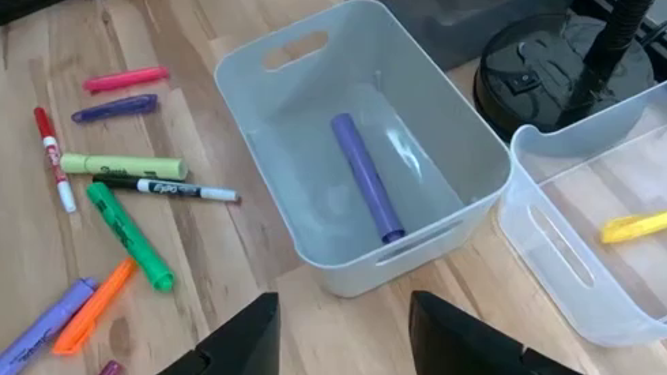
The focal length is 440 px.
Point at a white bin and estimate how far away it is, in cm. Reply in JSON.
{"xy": [370, 77], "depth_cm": 38.3}
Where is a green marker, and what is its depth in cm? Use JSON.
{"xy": [116, 218], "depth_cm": 35.9}
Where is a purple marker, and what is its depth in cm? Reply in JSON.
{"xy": [14, 360], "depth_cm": 31.7}
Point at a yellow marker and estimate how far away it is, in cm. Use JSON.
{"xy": [624, 228], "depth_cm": 29.7}
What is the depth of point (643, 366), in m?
0.27
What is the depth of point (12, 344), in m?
0.33
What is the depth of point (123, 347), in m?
0.33
